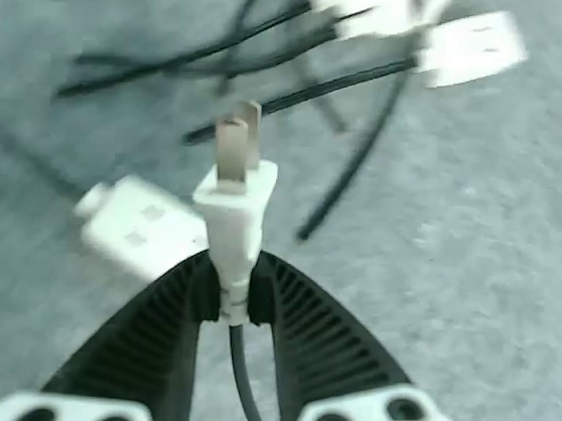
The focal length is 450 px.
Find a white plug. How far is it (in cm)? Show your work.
Position in the image: (237, 201)
Edge pixels: (193, 203), (263, 217)
Span in pixels = sqrt((263 - 193)**2 + (217 - 203)**2) = 71 px
True span ~ 1.4 cm
Depth = focal length * true span / span in pixels = 450 * 1.4 / 71 = 8.9 cm
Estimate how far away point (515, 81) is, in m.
0.257
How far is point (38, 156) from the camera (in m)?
0.184
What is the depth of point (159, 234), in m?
0.172
